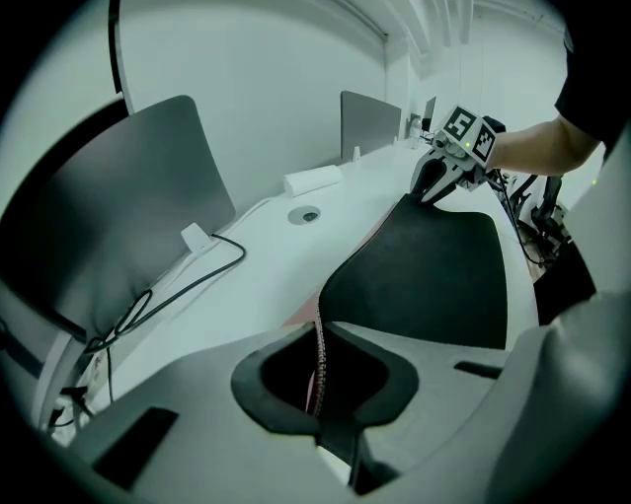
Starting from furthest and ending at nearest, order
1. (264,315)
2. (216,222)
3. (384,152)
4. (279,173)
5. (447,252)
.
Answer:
(384,152)
(279,173)
(216,222)
(447,252)
(264,315)

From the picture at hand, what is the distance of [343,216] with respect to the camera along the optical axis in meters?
0.28

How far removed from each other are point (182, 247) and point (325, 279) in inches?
9.99

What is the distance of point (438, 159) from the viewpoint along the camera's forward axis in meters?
0.21

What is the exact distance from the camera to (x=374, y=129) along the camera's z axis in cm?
54.5

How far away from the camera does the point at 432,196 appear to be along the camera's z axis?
0.748 ft

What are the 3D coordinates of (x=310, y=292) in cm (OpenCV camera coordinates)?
(-0.6, 5.1, 18.4)

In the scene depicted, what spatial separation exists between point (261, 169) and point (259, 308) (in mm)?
484

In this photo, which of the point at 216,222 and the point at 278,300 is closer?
the point at 278,300

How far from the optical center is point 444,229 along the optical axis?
0.715 ft

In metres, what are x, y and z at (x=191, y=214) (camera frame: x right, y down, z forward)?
(-0.210, -0.063, 0.206)

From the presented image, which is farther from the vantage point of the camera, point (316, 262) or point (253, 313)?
point (316, 262)

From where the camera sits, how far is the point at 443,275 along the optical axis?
0.17m

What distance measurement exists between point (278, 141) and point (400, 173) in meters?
0.44

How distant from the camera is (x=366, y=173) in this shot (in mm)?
431

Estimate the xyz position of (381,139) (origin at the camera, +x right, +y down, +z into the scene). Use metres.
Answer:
(0.352, -0.600, 0.643)

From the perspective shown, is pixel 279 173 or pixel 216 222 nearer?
pixel 216 222

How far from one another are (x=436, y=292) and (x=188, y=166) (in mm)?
397

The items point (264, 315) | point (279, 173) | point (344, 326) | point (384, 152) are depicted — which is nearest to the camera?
point (344, 326)

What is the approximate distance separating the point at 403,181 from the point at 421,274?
336 mm

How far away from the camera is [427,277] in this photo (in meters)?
0.17

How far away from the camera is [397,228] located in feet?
0.75

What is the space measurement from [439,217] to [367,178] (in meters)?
0.24
